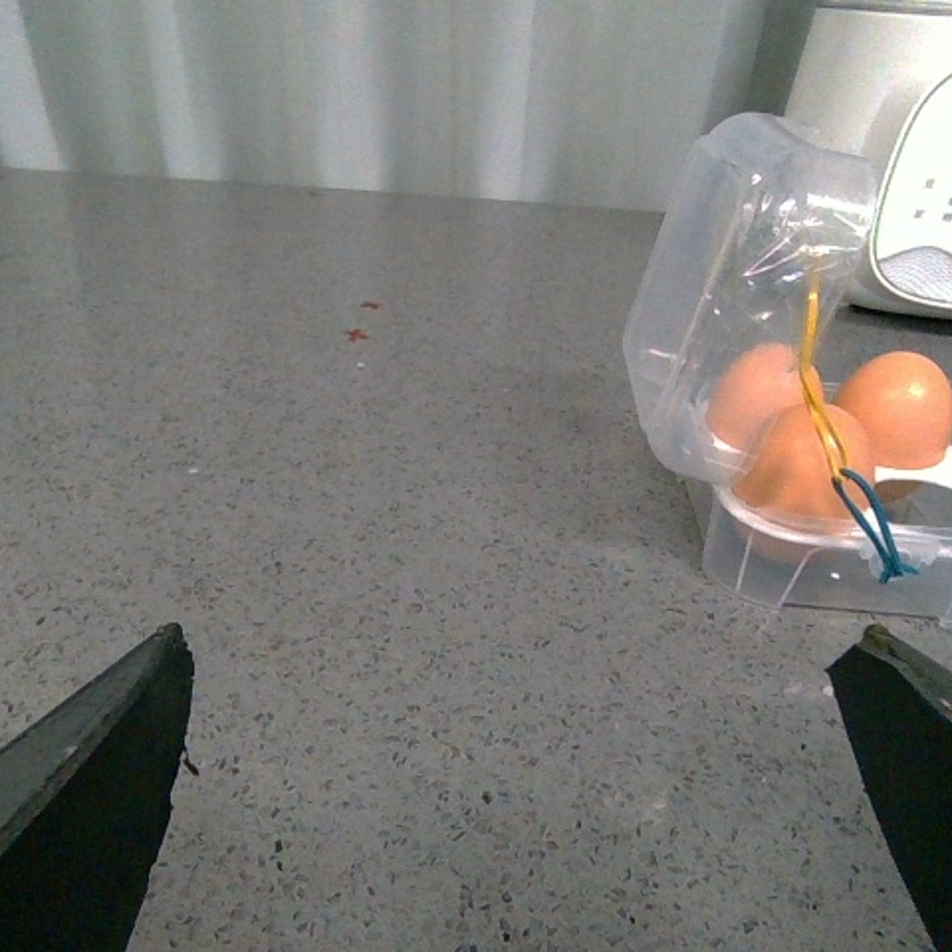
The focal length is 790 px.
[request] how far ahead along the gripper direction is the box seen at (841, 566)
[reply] 125 mm
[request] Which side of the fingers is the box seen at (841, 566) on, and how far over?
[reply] right: 117 mm
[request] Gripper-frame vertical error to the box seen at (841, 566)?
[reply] down: 76 mm
